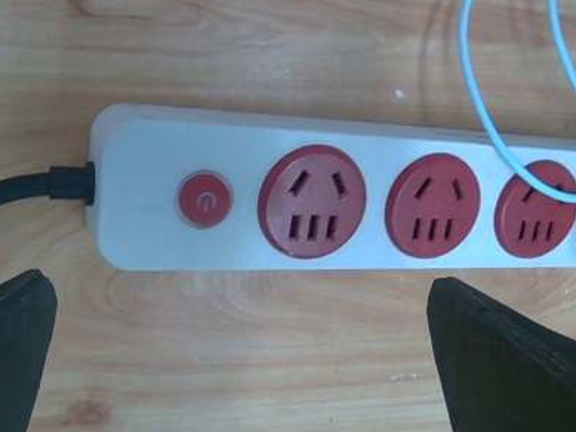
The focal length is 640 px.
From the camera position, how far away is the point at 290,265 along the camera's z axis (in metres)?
0.21

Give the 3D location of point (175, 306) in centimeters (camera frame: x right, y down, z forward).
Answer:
(-4.1, 3.2, 22.7)

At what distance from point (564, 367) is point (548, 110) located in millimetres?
194

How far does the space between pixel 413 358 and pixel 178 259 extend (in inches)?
5.13

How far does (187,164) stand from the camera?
0.604 feet

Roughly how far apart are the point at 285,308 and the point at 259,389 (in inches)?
1.38

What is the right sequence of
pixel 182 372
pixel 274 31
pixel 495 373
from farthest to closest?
pixel 182 372 → pixel 274 31 → pixel 495 373

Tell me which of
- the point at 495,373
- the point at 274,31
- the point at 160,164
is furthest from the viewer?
the point at 274,31

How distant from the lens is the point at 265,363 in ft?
0.82

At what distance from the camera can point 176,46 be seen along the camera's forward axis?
0.660 feet

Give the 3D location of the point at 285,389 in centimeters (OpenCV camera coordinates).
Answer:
(-0.2, 6.9, 25.6)

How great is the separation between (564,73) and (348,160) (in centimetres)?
11.7

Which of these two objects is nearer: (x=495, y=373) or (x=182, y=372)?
(x=495, y=373)

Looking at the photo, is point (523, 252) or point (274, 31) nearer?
point (274, 31)

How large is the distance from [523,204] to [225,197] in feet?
0.36

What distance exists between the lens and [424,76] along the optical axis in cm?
23.8

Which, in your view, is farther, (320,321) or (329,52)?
(320,321)

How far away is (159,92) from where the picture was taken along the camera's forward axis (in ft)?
0.67

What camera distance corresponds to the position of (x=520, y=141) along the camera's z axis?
0.24m

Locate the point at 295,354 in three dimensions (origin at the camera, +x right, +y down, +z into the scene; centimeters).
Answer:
(0.2, 5.4, 25.3)

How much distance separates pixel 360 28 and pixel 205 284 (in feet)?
0.35

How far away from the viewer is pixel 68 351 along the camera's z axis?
21.7cm

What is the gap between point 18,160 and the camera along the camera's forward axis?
0.632 ft
